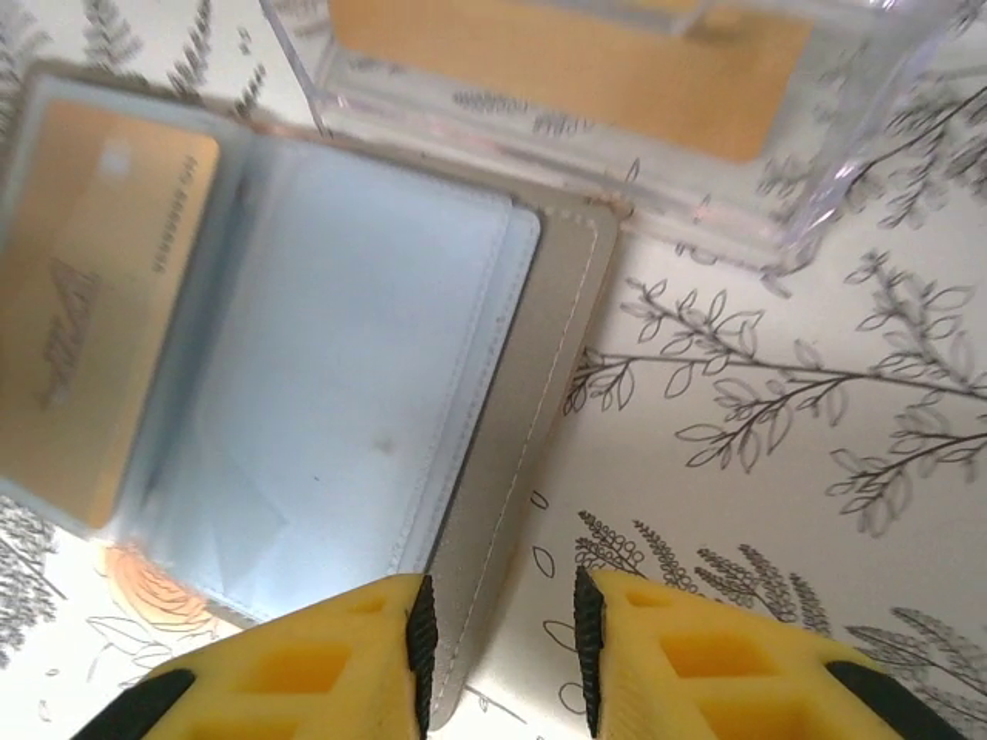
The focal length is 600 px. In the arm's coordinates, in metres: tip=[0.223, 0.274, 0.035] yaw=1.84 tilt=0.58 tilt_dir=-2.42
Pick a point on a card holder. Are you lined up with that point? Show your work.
Card holder: at (540, 401)
Spot straight below the gripper: (537, 563)
Gap right in the image ≈ 0.001 m
Gap up in the image ≈ 0.031 m
Image right, in the arm's axes = (cos(yaw), sin(yaw)) = (cos(1.84), sin(1.84)) = (-0.266, 0.964)
Image up, in the arm's axes = (-sin(yaw), cos(yaw)) = (-0.964, -0.266)
Move = gap right × image right + gap up × image up = 0.001 × (-0.266, 0.964) + 0.031 × (-0.964, -0.266) = (-0.030, -0.007) m
New position = tip + move = (0.223, 0.274) + (-0.030, -0.007) = (0.193, 0.267) m
Distance to move = √((-0.030)² + (-0.007)²) = 0.031 m
Lined up (within 0.02 m)? 0.031 ≥ 0.02, so no
